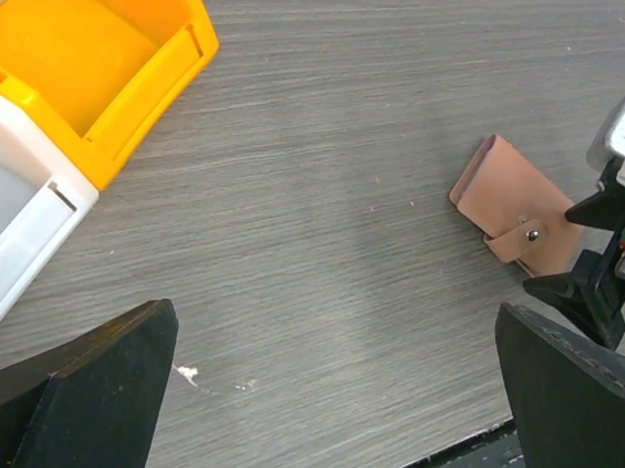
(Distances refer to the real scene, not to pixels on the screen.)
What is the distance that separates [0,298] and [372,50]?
11.94 inches

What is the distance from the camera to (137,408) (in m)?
0.123

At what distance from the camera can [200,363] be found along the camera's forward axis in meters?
0.332

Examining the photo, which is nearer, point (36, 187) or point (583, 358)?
point (583, 358)

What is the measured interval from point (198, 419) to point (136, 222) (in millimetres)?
122

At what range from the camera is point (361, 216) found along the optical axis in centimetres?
39.0

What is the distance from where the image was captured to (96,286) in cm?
32.1

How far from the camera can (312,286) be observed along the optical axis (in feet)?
1.203

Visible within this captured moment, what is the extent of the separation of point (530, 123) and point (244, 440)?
34.6 cm

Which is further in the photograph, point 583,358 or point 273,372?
point 273,372

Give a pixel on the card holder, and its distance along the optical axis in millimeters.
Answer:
(511,195), 427 millimeters

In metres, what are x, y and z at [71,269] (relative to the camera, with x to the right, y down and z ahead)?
(-0.135, 0.020, 0.318)

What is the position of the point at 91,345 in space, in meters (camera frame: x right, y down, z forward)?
(-0.042, 0.022, 0.108)

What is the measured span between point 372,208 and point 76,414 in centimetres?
31.5

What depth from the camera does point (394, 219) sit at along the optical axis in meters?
0.399

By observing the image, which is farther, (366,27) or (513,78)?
(513,78)

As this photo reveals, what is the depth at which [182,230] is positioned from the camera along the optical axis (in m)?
0.345

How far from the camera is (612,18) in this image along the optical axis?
54.6cm
